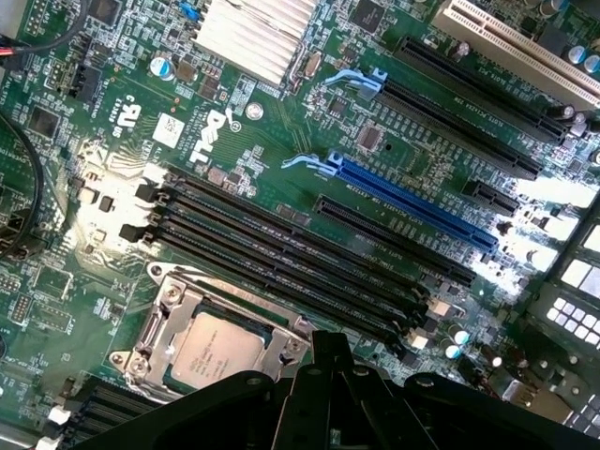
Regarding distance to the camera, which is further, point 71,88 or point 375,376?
point 71,88

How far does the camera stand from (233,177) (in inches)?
7.04

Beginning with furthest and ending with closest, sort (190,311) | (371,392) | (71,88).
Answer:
(190,311) → (71,88) → (371,392)

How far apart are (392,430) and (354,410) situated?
0.02 metres

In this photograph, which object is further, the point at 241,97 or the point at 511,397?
the point at 511,397

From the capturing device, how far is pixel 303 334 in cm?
19.6

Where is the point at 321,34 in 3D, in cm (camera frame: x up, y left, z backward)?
(8.8, -1.0, -16.6)

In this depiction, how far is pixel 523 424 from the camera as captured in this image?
3.17 inches

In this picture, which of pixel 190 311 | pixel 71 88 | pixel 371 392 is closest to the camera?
pixel 371 392

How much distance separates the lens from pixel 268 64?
0.16m

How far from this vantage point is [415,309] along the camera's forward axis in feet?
0.64

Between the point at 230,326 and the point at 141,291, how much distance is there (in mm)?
50

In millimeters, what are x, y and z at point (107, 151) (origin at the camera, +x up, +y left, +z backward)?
(37, 91, -174)

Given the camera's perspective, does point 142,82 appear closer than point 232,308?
Yes

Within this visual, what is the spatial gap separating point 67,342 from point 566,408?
25.6 centimetres

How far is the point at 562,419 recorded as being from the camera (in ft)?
0.58

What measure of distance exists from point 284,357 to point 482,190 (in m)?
0.13

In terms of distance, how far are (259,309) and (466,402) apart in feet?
0.40

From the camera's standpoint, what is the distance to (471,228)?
180 millimetres

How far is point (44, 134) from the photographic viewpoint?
0.559 ft

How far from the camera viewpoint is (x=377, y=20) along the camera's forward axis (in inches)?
6.54

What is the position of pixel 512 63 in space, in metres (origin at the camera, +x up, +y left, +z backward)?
(0.075, -0.096, -0.164)

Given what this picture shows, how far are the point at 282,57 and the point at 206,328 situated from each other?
0.14 metres
